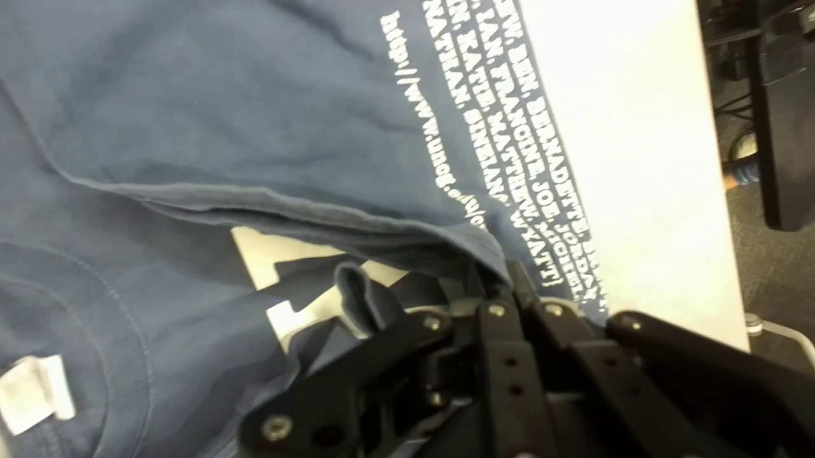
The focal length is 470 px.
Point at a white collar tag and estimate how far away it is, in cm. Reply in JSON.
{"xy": [29, 395], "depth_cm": 23.8}
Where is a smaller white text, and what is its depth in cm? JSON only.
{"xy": [459, 96], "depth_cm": 29.7}
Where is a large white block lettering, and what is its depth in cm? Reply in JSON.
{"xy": [297, 319], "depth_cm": 28.4}
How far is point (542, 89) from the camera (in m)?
0.32
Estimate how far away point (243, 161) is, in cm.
26.2
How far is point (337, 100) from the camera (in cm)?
27.2
